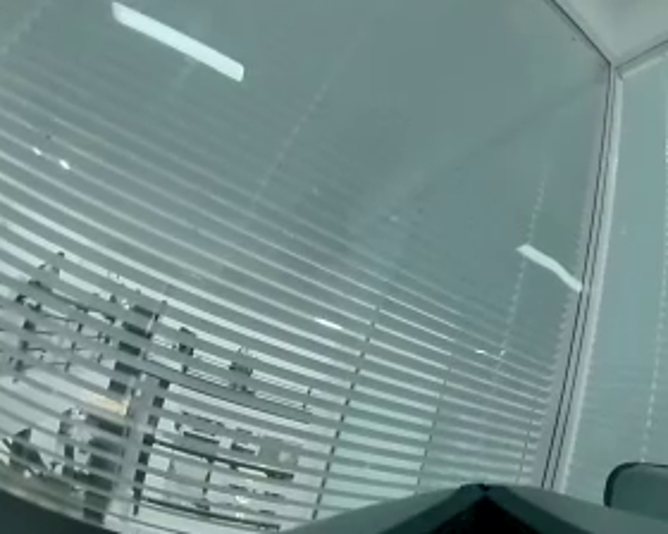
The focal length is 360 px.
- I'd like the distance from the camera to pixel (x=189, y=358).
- Roughly 43 cm from the viewpoint.
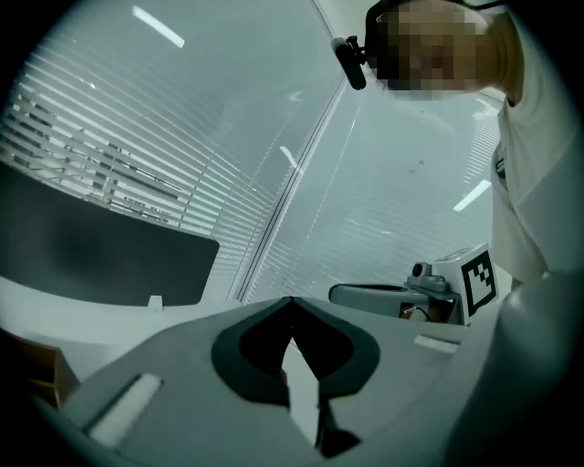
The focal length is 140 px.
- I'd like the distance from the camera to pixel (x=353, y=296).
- Roughly 13 cm from the viewpoint.
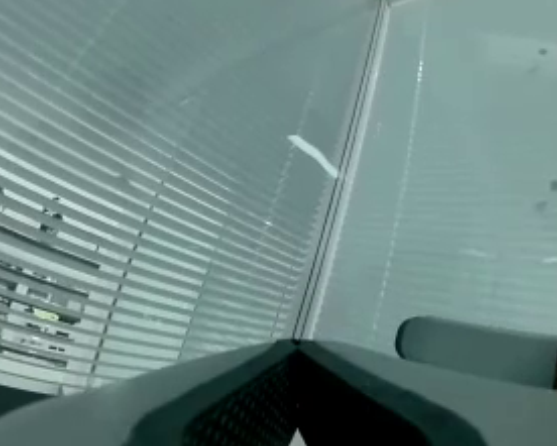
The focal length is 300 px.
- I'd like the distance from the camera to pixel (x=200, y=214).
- Roughly 52 cm from the viewpoint.
